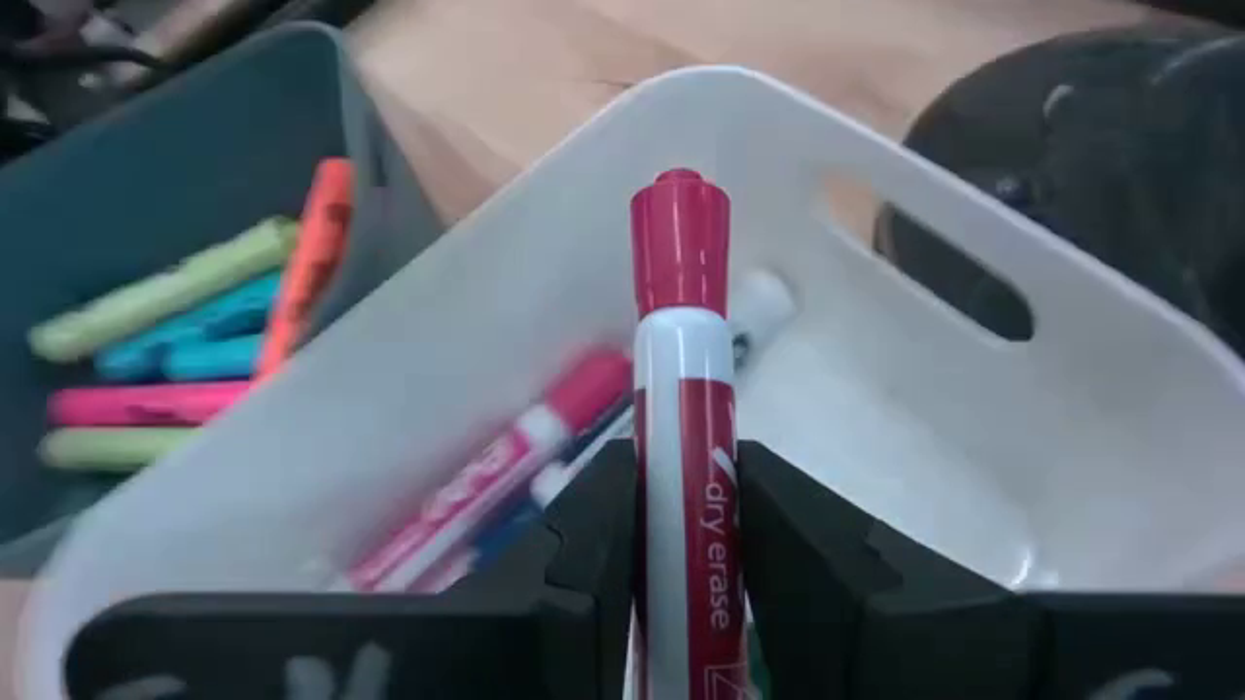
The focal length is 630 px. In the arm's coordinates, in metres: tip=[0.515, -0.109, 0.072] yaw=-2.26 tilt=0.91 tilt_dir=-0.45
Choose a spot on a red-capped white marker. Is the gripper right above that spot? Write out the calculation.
Red-capped white marker: pixel (679, 389)
Spot straight below the gripper: (687, 459)
Offset right in the picture ≈ 0.004 m
Offset up in the picture ≈ 0.003 m
Picture right, in the arm's axes = (cos(yaw), sin(yaw)) = (cos(-2.26), sin(-2.26)) = (-0.636, -0.772)
Picture up, in the arm's axes = (-sin(yaw), cos(yaw)) = (0.772, -0.636)
Move = offset right × picture right + offset up × picture up = 0.004 × (-0.636, -0.772) + 0.003 × (0.772, -0.636) = (0.000, -0.005) m
Goal = tip + move = (0.515, -0.109) + (0.000, -0.005) = (0.515, -0.114) m
Distance to move = √(0.000² + (-0.005)²) = 0.005 m
Lined up (within 0.02 m)? 0.005 < 0.02, so yes
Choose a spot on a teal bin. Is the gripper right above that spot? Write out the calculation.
Teal bin: pixel (176, 214)
Spot straight below the gripper: (687, 459)
Offset right in the picture ≈ -0.207 m
Offset up in the picture ≈ 0.131 m
Picture right, in the arm's axes = (cos(yaw), sin(yaw)) = (cos(-2.26), sin(-2.26)) = (-0.636, -0.772)
Picture up, in the arm's axes = (-sin(yaw), cos(yaw)) = (0.772, -0.636)
Move = offset right × picture right + offset up × picture up = -0.207 × (-0.636, -0.772) + 0.131 × (0.772, -0.636) = (0.233, 0.076) m
Goal = tip + move = (0.515, -0.109) + (0.233, 0.076) = (0.748, -0.033) m
Distance to move = √(0.233² + 0.076²) = 0.245 m
Lined up (within 0.02 m)? 0.245 ≥ 0.02, so no
